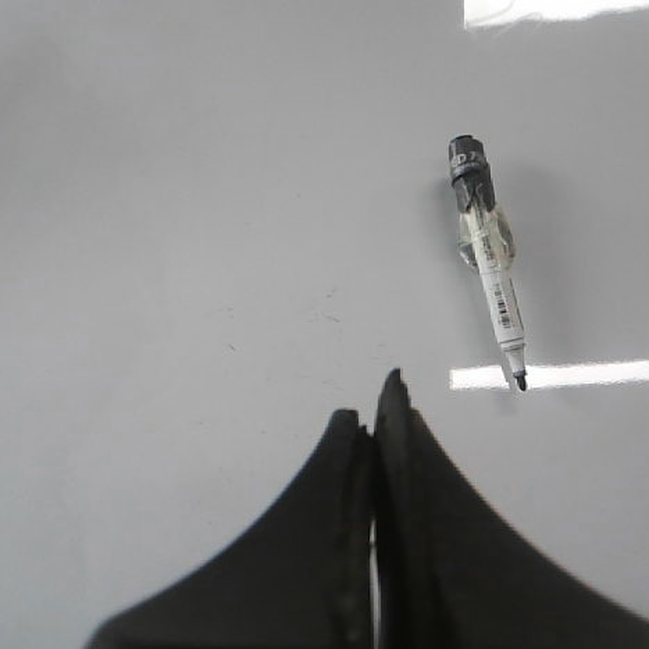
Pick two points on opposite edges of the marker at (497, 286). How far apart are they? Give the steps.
Physical span ≈ 13.5 cm
Opposite edges: (455, 138), (526, 385)
Span in the image = √((526 − 455)² + (385 − 138)²) = 257 px
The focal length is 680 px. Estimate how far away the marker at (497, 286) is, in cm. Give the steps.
Distance from the camera = focal length × physical span ÷ span in the image = 680 × 13.5 ÷ 257 = 35.7 cm
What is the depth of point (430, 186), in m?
0.388
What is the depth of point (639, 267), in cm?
37.5
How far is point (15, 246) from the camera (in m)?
0.391
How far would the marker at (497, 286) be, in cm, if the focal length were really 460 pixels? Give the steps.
Distance from the camera = focal length × physical span ÷ span in the image = 460 × 13.5 ÷ 257 = 24.2 cm
